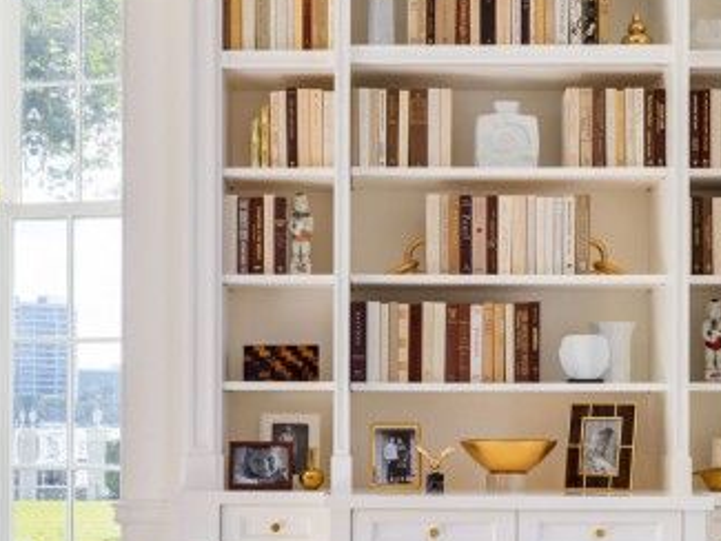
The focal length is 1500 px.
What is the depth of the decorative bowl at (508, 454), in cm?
465.6
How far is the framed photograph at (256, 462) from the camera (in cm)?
479.3
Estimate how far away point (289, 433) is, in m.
4.938
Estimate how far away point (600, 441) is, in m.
4.773
